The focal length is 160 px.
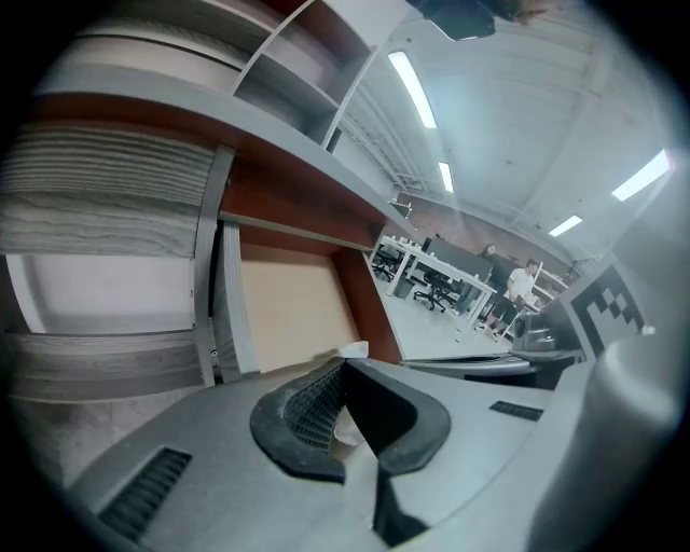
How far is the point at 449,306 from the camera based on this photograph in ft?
10.683

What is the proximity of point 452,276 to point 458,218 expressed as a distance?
11.310ft

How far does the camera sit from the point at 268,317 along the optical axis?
0.158 m

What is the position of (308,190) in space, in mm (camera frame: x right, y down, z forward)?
(-32, -77, 133)

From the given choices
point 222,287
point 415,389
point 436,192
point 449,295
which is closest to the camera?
point 415,389

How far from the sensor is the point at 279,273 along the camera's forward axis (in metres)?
0.190

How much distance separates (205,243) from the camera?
0.281ft

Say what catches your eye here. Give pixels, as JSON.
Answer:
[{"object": "white scrap", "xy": [345, 437]}]

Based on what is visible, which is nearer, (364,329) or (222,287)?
(222,287)

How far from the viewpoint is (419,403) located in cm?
5.9

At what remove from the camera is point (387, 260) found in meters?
3.214

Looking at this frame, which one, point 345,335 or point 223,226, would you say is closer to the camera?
point 223,226

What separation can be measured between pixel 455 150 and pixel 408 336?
3.405 m

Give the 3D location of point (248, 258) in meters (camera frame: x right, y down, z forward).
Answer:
(-0.108, -0.020, 0.165)

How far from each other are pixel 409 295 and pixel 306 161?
298.8cm

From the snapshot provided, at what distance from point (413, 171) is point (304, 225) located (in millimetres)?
4764

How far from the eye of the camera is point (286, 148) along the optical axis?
0.202ft

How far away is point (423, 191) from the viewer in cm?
461.4
